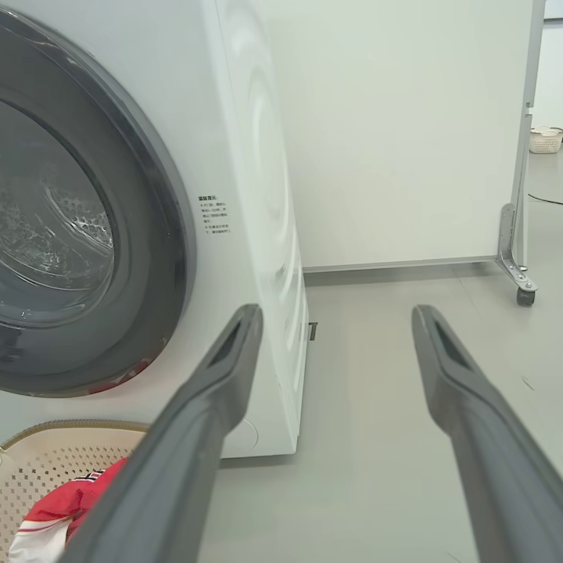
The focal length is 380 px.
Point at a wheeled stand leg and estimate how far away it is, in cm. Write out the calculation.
Location: (507, 221)
Opposite edges: (501, 213), (524, 306)
Span in pixels = sqrt((524 - 501)**2 + (306 - 213)**2) = 96 px
True span ~ 26.7 cm
Distance from the camera = focal length * true span / span in pixels = 380 * 26.7 / 96 = 105.7 cm
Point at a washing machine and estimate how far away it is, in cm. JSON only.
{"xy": [59, 229], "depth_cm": 49.6}
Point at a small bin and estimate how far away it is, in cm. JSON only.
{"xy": [66, 448], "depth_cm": 62.5}
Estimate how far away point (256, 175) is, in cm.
51.7
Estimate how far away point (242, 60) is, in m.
0.46
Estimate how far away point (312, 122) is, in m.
0.95
